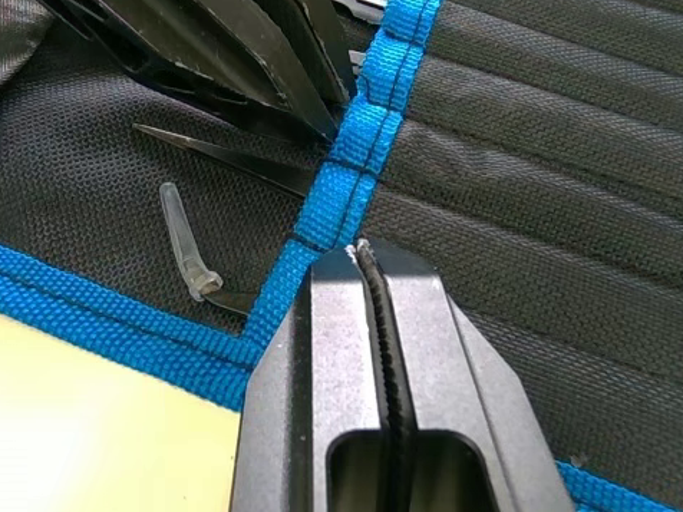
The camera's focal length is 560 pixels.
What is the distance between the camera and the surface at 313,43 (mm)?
111 mm
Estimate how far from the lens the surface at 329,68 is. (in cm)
11.5 cm
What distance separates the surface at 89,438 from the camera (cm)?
10.0 cm
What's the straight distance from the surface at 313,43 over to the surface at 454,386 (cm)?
7.6 cm
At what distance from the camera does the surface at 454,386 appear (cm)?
6.4 cm
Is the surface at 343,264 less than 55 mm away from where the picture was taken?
nope
